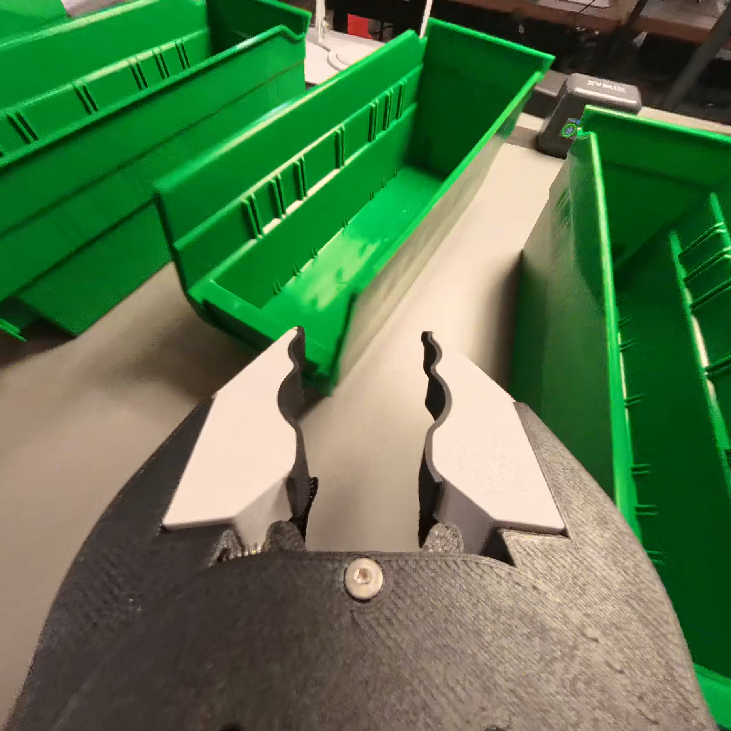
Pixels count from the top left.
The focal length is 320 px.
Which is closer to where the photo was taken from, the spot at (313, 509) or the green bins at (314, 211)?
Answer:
the spot at (313, 509)
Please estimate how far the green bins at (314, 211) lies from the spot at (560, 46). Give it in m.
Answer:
1.672 m
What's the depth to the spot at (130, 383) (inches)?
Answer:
7.9 in
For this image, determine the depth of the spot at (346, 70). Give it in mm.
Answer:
191 mm
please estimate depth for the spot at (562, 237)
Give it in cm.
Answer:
19.1 cm
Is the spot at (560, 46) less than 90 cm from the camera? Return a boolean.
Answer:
false
